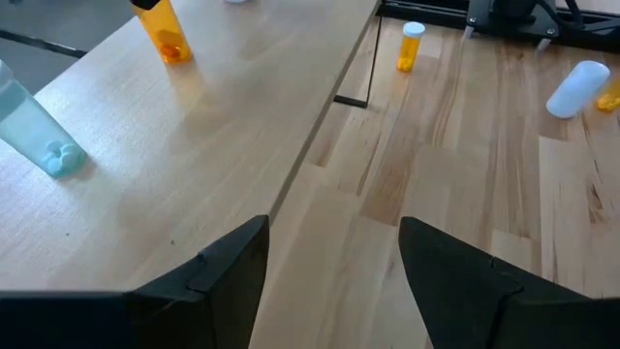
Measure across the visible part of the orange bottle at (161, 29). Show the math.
Real size ≈ 2.2 cm
Edge pixels: (149, 35), (178, 22)
Apparent size = √((178 - 149)² + (35 - 22)²) = 32 px
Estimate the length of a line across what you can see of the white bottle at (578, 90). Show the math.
Real size ≈ 3.6 cm
Edge pixels: (565, 78), (589, 99)
Apparent size = √((589 - 565)² + (99 - 78)²) = 32 px
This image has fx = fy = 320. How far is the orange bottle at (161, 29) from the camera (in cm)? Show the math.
Depth = focal length · real size / apparent size = 320 · 2.2 / 32 = 22.0 cm
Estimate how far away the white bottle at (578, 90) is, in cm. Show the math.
Depth = focal length · real size / apparent size = 320 · 3.6 / 32 = 36.0 cm
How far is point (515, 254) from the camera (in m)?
0.289
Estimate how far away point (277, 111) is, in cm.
19.8
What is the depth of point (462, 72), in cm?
43.7
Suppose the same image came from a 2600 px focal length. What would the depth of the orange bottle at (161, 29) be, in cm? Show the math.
Depth = focal length · real size / apparent size = 2600 · 2.2 / 32 = 178.8 cm
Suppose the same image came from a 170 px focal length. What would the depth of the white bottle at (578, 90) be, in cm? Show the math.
Depth = focal length · real size / apparent size = 170 · 3.6 / 32 = 19.1 cm
